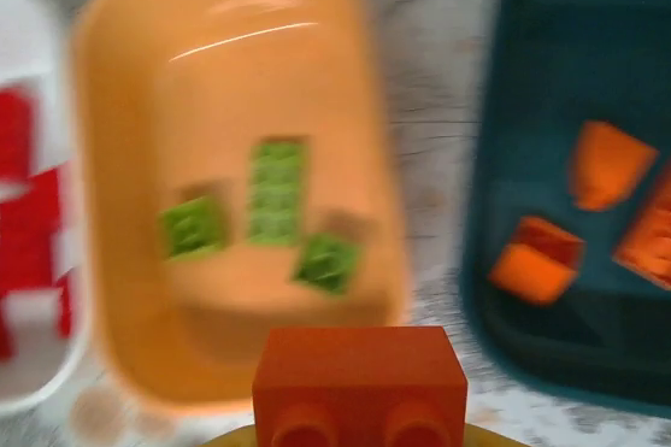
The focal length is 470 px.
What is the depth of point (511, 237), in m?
0.27
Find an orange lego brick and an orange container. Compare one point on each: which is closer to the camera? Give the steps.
Orange lego brick: at (359, 406), depth ≈ 6.3 cm
Orange container: at (195, 71), depth ≈ 31.2 cm
Comparison: 6.3 < 31.2
Closer: orange lego brick
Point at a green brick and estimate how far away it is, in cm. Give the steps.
Pixel: (327, 265)
Opposite edges: (303, 254), (354, 272)
Size in pixels = √((354 − 303)² + (272 − 254)²) = 54 px
Actual size ≈ 3.1 cm
Distance from the camera = focal length × actual size ÷ size in pixels = 470 × 3.1 ÷ 54 = 27.0 cm
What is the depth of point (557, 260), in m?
0.24
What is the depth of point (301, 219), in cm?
29.4
